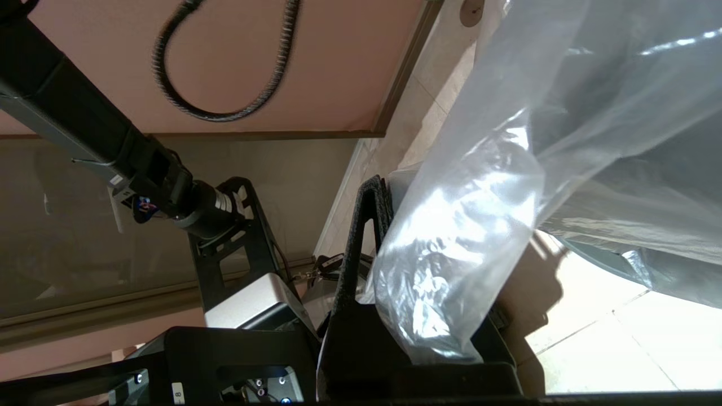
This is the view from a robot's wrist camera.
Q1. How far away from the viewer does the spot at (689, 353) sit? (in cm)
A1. 44.8 cm

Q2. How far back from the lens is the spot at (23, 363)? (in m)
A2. 1.026 m

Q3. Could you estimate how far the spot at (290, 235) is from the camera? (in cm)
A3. 123.8 cm

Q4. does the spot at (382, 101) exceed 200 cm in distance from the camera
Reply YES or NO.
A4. NO

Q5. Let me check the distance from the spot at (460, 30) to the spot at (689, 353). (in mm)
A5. 621 mm

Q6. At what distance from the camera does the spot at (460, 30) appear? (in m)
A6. 0.709 m

